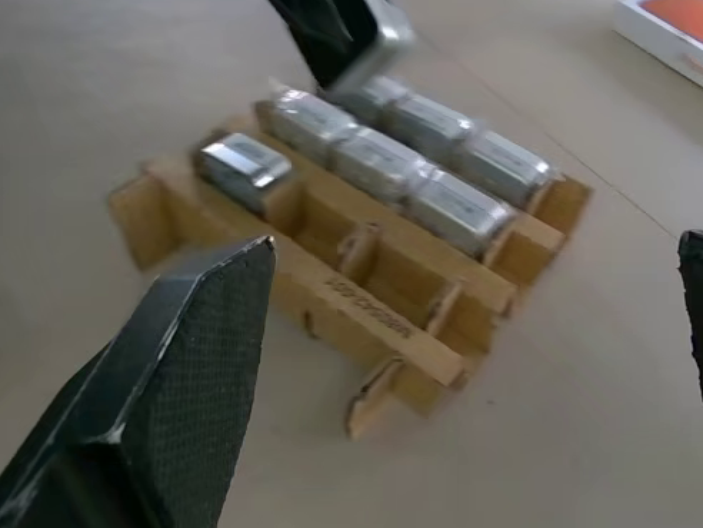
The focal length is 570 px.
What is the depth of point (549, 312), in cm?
28.5
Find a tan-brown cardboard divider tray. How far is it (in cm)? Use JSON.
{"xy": [347, 278], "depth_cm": 25.4}
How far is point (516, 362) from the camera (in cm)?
26.4
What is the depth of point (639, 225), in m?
0.34
